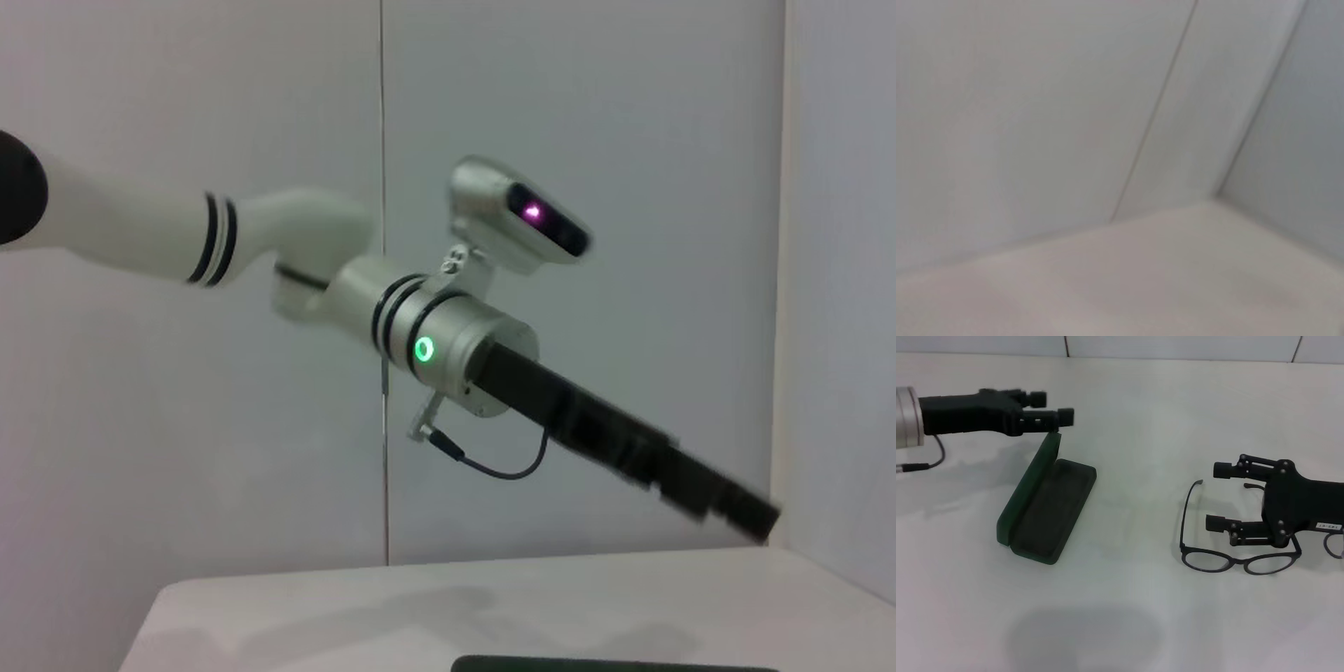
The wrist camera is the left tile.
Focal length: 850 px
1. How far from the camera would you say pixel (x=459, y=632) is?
588 millimeters
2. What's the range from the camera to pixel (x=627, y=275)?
740 millimeters
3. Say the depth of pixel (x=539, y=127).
709 millimeters
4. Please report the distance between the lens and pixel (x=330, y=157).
677 millimeters
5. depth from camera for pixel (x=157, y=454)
665 millimeters
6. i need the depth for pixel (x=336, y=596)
647 millimeters
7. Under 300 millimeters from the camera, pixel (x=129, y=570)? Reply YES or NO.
NO
